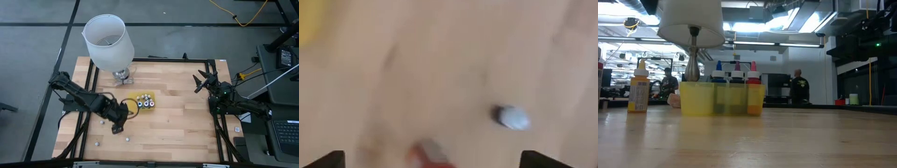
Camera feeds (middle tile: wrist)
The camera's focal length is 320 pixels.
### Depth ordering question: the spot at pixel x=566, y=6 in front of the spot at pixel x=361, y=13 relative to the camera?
no

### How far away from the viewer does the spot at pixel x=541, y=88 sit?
0.322 metres

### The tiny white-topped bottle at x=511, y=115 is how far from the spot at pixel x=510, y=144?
0.032 metres

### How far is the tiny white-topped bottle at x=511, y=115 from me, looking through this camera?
0.304 metres

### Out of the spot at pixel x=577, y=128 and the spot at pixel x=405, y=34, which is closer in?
the spot at pixel x=405, y=34

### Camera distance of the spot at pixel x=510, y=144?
0.317 metres

